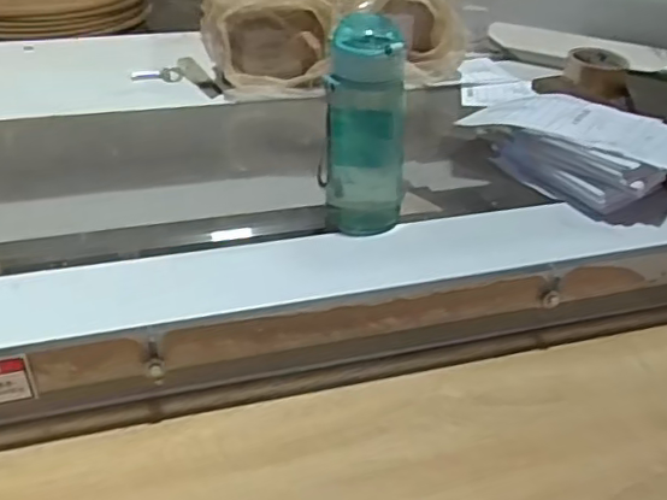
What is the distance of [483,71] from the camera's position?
1.036m

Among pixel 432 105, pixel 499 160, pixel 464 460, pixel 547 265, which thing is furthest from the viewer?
pixel 432 105

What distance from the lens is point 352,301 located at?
2.066ft

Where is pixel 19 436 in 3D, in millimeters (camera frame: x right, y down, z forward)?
(-265, 158, 624)

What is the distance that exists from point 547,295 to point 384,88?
0.252 metres

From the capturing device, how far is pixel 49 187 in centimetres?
87.1

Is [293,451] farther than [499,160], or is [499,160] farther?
[499,160]

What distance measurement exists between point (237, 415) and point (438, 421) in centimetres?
17.7

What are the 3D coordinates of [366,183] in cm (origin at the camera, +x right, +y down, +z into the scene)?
(3.1, -6.2, 67.9)

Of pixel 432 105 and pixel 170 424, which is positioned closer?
pixel 170 424

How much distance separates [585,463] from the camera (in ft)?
2.018

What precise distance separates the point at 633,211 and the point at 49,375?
22.31 inches

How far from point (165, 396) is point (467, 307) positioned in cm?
28.3

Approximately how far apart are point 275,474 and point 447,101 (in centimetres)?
59.0

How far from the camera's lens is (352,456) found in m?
0.607

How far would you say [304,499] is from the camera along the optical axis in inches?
22.80

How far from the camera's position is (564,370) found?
692 millimetres

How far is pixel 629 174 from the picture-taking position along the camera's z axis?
0.690m

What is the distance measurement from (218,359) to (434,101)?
1.803ft

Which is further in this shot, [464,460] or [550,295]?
[550,295]

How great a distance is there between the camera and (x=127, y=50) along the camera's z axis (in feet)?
3.509

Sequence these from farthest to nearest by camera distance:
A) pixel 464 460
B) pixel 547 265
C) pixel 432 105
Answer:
pixel 432 105
pixel 547 265
pixel 464 460

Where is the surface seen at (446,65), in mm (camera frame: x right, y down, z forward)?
(160, -261, 1017)
